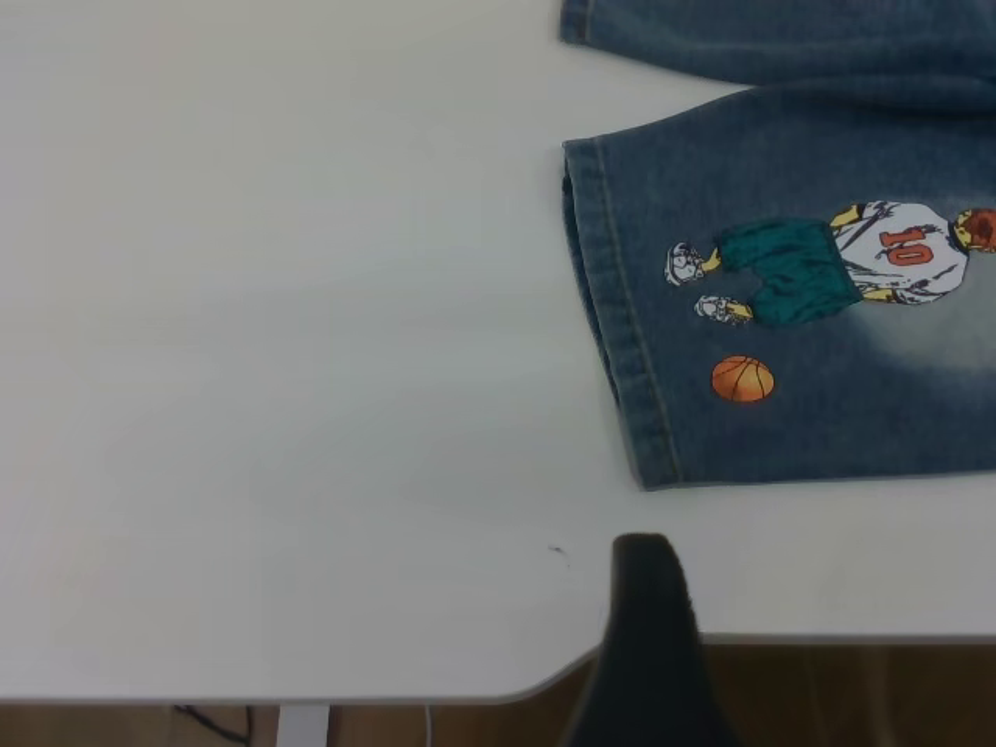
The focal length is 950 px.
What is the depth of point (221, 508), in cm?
39.3
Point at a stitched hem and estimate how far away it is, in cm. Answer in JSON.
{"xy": [593, 240], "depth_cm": 43.4}
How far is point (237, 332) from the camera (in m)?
0.43
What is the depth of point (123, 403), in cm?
42.1
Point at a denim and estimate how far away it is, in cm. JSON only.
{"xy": [876, 159], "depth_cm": 45.4}
